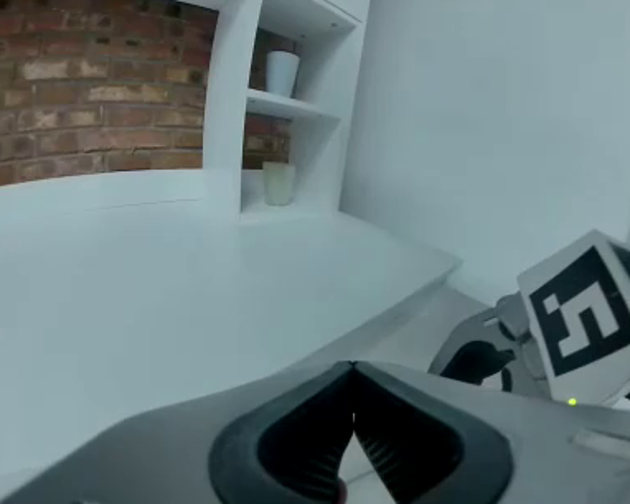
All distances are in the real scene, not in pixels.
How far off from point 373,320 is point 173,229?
37.9 cm

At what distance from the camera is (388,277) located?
0.342 metres

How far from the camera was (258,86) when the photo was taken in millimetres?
711

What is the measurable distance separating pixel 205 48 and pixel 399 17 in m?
0.715

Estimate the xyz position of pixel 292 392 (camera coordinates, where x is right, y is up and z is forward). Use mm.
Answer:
(-9, -50, 82)

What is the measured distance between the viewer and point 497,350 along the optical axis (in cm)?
15.3

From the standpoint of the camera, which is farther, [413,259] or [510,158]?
[510,158]

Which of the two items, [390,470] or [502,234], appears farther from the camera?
[502,234]

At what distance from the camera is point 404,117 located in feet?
2.604

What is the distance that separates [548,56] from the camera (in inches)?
15.30

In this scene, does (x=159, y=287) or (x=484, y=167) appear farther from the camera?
(x=484, y=167)

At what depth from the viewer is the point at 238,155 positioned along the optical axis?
0.469 m

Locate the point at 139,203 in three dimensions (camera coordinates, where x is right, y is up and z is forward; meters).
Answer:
(-0.443, 0.117, 0.572)

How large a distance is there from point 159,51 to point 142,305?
678 millimetres

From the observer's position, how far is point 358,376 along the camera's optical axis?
0.317 ft

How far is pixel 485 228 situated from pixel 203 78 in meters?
0.958

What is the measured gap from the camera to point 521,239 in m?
0.578
